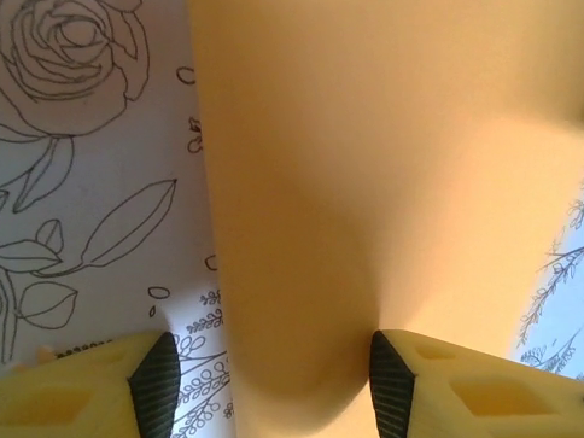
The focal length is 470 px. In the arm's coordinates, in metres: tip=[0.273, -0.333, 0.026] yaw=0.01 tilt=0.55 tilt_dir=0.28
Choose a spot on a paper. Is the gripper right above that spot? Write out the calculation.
Paper: at (40, 208)
Going straight down, the gripper lands at: (250, 328)
Error right in the image ≈ -0.036 m
Error up in the image ≈ 0.035 m
Image right, in the arm's axes = (cos(yaw), sin(yaw)) = (cos(0.01), sin(0.01)) = (1.000, 0.010)
Image up, in the arm's axes = (-sin(yaw), cos(yaw)) = (-0.010, 1.000)
Move = error right × image right + error up × image up = -0.036 × (1.000, 0.010) + 0.035 × (-0.010, 1.000) = (-0.036, 0.035) m
Target = tip + move = (0.273, -0.333) + (-0.036, 0.035) = (0.237, -0.298) m
Distance to move = √((-0.036)² + 0.035²) = 0.050 m
Lined up (within 0.02 m)? 0.050 ≥ 0.02, so no
